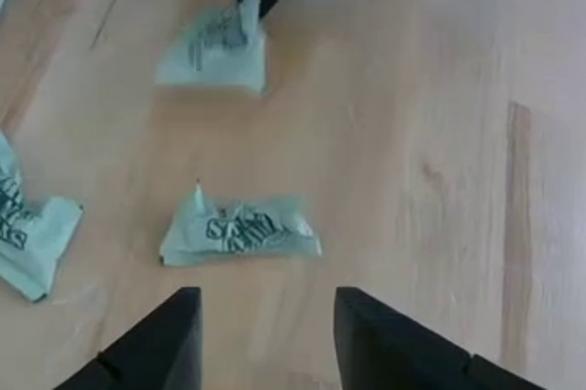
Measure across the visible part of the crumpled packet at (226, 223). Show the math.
True span ≈ 4.6 cm
Opposite edges: (169, 228), (305, 217)
Apparent span = √((305 - 169)² + (228 - 217)²) = 136 px
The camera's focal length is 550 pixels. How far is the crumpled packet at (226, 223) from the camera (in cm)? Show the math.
Depth = focal length · true span / apparent span = 550 · 4.6 / 136 = 18.6 cm
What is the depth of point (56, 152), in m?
0.177
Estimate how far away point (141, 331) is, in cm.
8.4
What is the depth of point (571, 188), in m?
0.222
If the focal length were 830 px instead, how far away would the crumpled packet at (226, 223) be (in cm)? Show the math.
Depth = focal length · true span / apparent span = 830 · 4.6 / 136 = 28.1 cm
